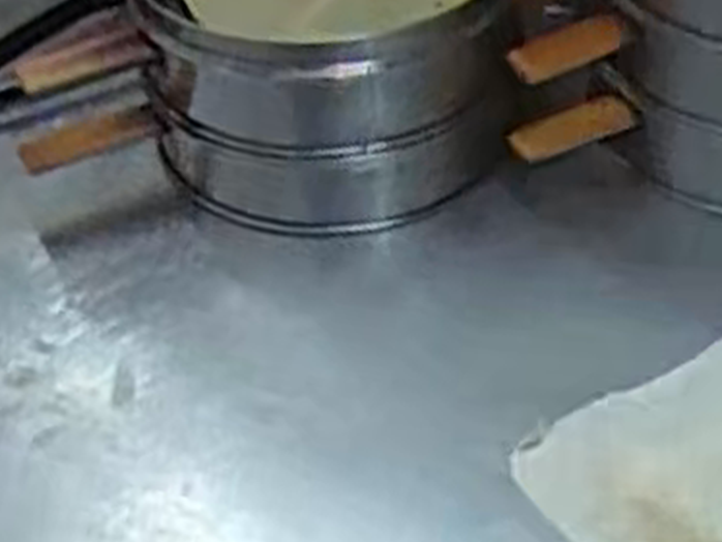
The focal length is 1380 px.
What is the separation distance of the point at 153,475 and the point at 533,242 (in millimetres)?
270

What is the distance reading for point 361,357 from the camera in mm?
773

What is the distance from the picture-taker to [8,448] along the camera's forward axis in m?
0.742

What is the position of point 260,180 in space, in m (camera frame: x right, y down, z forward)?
(-0.059, -0.054, 0.825)

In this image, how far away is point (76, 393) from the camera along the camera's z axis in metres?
0.759

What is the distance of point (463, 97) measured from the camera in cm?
79.2

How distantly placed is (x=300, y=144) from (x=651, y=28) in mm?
210

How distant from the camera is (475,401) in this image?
29.11 inches

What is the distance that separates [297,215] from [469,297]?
11.6 cm

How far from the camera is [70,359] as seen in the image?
78.0 centimetres

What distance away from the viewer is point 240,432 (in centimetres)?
73.3

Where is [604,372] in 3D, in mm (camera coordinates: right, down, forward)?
(132, 55, 743)

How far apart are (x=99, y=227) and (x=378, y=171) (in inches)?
6.93

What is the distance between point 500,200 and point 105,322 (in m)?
0.245

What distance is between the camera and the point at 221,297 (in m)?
0.807

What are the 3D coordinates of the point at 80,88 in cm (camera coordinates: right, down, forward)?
(-18.1, -11.9, 90.3)

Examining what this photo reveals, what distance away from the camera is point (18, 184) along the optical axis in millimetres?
848
